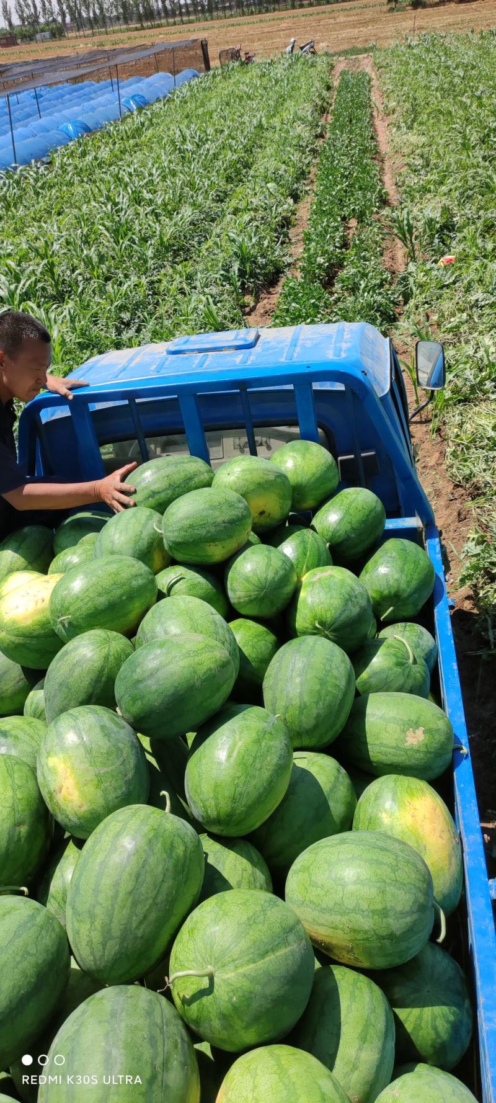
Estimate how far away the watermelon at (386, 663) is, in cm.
271.7
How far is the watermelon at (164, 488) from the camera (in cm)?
321.9
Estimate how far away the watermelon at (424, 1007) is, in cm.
184.6
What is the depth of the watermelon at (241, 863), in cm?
197.2
